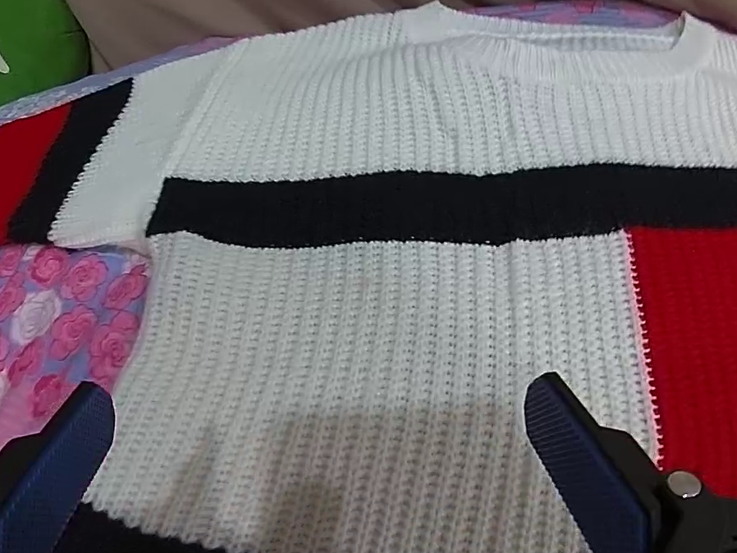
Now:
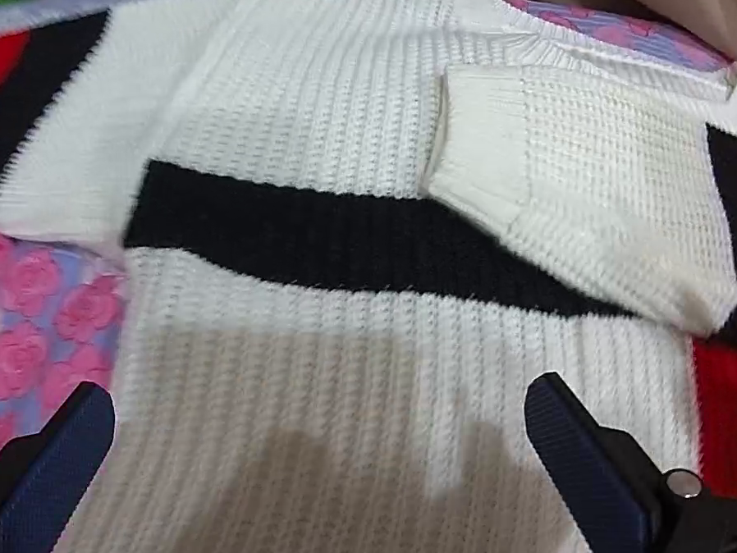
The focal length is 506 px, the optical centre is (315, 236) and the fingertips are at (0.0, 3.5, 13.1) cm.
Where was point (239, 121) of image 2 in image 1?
[229, 141]
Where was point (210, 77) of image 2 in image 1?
[206, 114]
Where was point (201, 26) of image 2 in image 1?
[200, 78]
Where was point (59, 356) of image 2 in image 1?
[103, 321]
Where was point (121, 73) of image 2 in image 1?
[142, 122]
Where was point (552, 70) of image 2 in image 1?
[493, 57]
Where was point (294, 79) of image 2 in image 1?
[270, 105]
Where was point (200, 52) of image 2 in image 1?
[199, 98]
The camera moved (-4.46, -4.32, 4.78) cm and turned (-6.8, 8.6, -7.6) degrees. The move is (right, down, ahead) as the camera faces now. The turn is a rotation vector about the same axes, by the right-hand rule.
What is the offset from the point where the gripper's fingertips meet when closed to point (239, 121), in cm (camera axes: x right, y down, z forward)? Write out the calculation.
Same point in image 1: (229, 141)
Lens distortion: small
With the camera's turn undone = (229, 141) rotated by (6.8, -8.6, 7.6) degrees = (163, 56)
Disparity in x = 163 − 239 = -76 px
Pixels from centre = 163 − 315 = -152 px
Depth = (focal length × move right − pixels from centre × move ahead) / disparity = (506 × (-4.46) − (-152) × 4.78) / (-76) = (-2256.76 − (-726.56)) / (-76) = -1530.2 / (-76) = 20.1 cm
Right of the camera ≈ -3.1 cm
Down from the camera ≈ -4.7 cm
From the fingertips = (right, down, depth) − fingertips = (-3.1, -4.7, 20.1) − (0.0, 3.5, 13.1) = (-3.1, -8.2, 7.0) cm
Is that point where the fingertips would close? no
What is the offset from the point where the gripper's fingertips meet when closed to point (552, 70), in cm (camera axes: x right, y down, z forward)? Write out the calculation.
Same point in image 1: (493, 57)
Lens distortion: too large to triangulate
Depth by eye ≈ 21.9 cm
Right of the camera ≈ 11.6 cm
Down from the camera ≈ -8.1 cm
From the fingertips = (right, down, depth) − fingertips = (11.6, -8.1, 21.9) − (0.0, 3.5, 13.1) = (11.6, -11.6, 8.8) cm
Is that point where the fingertips would close? no
